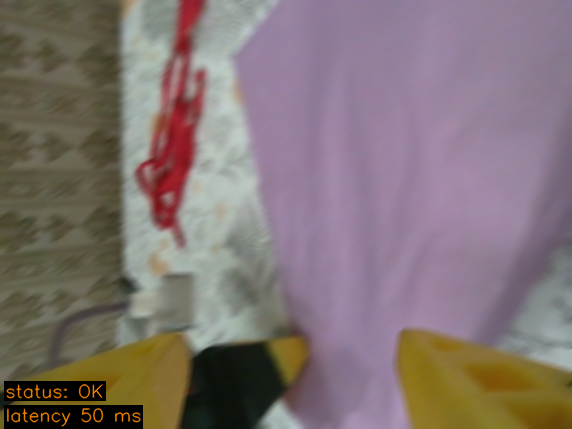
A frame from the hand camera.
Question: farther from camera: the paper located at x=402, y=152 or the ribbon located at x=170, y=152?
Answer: The ribbon

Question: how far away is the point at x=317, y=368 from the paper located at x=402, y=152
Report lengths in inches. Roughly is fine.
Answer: Approx. 7 inches

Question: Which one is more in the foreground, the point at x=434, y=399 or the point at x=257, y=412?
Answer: The point at x=434, y=399

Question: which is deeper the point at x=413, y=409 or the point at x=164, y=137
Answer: The point at x=164, y=137

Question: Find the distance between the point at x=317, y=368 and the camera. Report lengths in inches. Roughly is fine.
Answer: Approx. 11 inches

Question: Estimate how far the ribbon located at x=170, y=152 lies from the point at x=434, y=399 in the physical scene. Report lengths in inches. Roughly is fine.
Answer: Approx. 16 inches

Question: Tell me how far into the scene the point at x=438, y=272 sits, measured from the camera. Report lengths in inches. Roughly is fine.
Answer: Approx. 8 inches

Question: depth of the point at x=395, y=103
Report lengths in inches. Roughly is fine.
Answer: Approx. 8 inches

